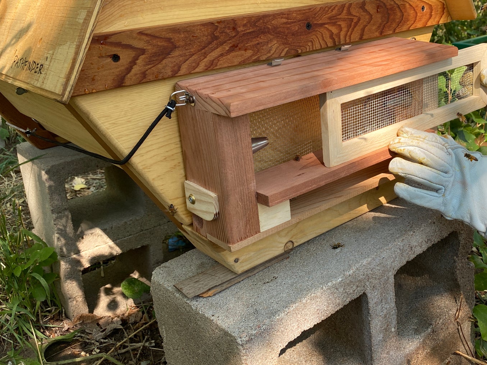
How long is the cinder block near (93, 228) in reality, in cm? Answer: around 37.2 cm
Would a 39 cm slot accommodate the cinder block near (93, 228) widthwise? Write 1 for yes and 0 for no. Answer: 1
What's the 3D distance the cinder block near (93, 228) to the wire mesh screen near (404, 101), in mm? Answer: around 709 mm
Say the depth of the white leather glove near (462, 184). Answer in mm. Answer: around 995 mm
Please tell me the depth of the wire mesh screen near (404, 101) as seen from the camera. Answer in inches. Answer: around 41.5 in
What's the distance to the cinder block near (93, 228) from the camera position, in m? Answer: around 1.440 m
